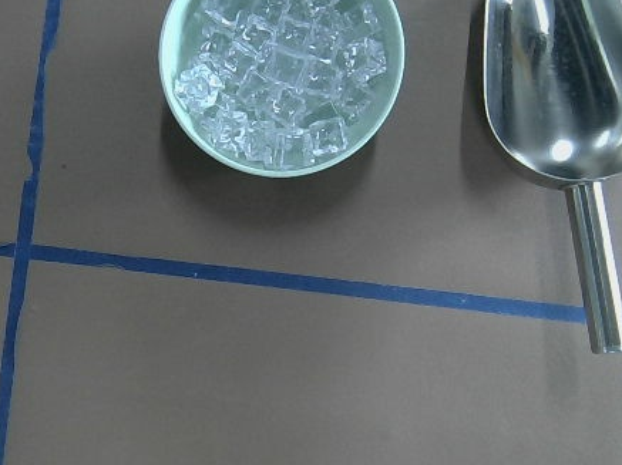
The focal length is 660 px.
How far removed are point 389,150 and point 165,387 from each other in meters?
0.21

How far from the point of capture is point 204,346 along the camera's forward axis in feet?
1.36

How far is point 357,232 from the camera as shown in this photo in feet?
1.38

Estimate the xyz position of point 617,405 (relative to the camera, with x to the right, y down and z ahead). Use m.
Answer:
(0.190, 0.108, 0.419)

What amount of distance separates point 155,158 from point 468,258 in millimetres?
209

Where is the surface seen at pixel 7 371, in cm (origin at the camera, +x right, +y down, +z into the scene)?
(-19.5, 9.0, 40.9)

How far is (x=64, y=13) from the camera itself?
42.2 cm

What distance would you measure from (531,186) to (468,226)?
0.05 metres

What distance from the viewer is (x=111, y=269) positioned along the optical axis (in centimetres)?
41.4

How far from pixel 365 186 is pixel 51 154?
20.2 cm

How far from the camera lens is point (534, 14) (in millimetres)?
417

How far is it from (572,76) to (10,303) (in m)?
0.38

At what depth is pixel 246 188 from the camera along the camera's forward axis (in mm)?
420

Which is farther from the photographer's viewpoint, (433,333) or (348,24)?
(433,333)

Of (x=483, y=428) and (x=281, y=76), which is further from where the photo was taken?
(x=483, y=428)

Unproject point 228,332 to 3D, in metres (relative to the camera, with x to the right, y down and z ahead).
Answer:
(-0.053, 0.064, 0.415)

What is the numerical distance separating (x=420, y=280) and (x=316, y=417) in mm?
108

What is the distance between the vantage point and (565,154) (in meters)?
0.40

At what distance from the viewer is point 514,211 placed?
1.392ft

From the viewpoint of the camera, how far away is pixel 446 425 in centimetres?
41.6
